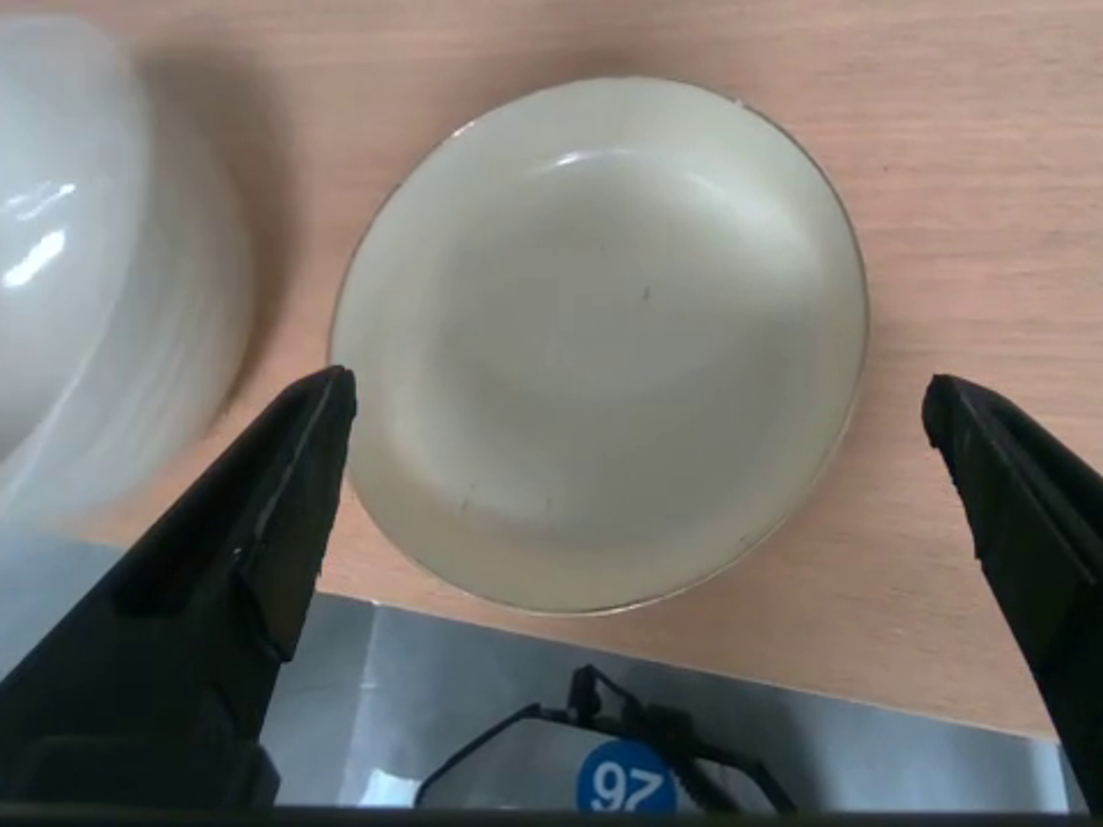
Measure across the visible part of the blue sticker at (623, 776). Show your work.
Real size ≈ 9.0 cm
Endpoints: (580, 776), (672, 776)
Size in pixels = 672 − 580 = 92 px
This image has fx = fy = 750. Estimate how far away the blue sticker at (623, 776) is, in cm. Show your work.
Distance from the camera = focal length × real size / size in pixels = 750 × 9.0 / 92 = 73.4 cm
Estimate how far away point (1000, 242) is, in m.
0.22
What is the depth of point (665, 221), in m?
0.24
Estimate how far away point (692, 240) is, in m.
0.23
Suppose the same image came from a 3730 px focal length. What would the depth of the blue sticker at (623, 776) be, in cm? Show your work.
Distance from the camera = focal length × real size / size in pixels = 3730 × 9.0 / 92 = 364.9 cm
